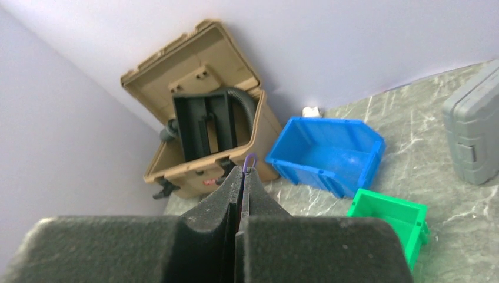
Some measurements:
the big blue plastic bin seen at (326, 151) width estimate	0.172 m
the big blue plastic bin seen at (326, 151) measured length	0.249 m
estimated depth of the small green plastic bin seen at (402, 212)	0.463 m
